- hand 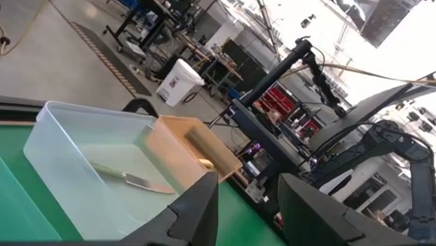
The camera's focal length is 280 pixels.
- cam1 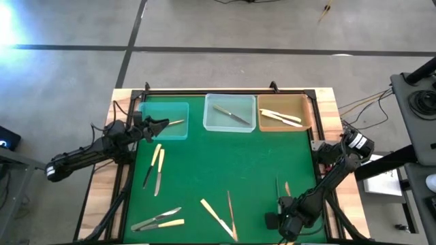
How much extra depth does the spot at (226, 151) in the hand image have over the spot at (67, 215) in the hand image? approximately 52.3 cm
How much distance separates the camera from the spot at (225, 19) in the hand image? approximately 525.0 cm
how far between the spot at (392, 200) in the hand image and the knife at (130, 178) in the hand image approximately 432.3 cm
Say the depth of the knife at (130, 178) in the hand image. approximately 44.3 cm
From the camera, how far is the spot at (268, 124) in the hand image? approximately 135.0 cm
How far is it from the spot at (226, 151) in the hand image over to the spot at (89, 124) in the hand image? approximately 46.5 cm
